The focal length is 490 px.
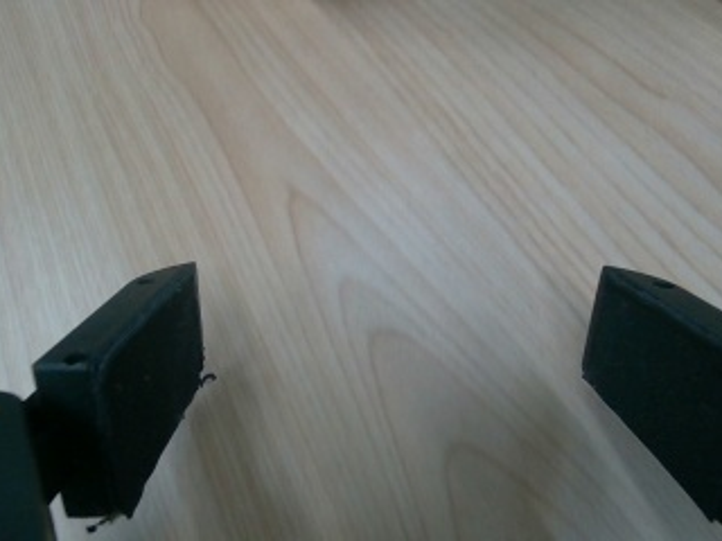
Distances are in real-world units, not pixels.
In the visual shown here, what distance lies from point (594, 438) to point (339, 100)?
121 mm

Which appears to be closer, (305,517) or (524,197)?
(305,517)

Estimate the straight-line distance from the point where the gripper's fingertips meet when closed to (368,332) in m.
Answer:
0.01

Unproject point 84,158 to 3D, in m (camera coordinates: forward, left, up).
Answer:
(0.141, 0.082, 0.033)

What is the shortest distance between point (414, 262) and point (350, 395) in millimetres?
39

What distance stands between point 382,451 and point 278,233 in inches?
2.43

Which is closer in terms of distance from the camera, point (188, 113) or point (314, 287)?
point (314, 287)

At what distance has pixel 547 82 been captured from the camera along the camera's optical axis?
0.17 meters

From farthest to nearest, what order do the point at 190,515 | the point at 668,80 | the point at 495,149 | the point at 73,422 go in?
the point at 668,80 → the point at 495,149 → the point at 190,515 → the point at 73,422

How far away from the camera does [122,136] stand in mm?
147

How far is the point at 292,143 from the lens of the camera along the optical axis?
14.9cm

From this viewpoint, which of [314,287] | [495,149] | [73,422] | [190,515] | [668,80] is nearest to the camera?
[73,422]

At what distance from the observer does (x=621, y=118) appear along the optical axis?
0.16 meters

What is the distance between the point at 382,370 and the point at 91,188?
3.78 inches

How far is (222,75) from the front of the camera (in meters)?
0.16

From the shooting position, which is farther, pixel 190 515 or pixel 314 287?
pixel 314 287

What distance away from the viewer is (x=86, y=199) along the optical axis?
134 millimetres

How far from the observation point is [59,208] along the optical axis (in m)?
0.13

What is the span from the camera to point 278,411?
0.11 meters

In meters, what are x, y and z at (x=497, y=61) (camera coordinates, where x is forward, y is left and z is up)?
(0.174, -0.048, 0.074)

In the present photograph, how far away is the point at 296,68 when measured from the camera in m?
0.17

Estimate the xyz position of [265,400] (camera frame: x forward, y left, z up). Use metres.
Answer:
(0.108, 0.021, -0.029)

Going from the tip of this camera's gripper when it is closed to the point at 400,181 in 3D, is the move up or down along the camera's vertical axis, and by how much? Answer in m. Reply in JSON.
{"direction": "up", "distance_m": 0.032}

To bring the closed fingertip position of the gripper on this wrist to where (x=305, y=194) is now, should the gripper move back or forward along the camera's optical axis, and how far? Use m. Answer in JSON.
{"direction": "forward", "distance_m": 0.026}

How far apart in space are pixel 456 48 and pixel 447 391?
12.6 centimetres

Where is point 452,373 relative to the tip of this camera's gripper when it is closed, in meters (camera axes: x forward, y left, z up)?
(0.002, -0.016, -0.017)

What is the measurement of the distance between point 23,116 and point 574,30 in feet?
0.64
